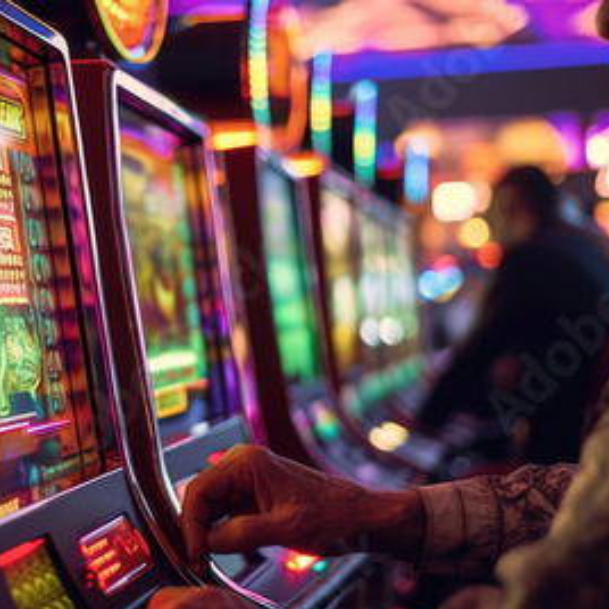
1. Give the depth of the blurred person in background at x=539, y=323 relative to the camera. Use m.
4.18 meters
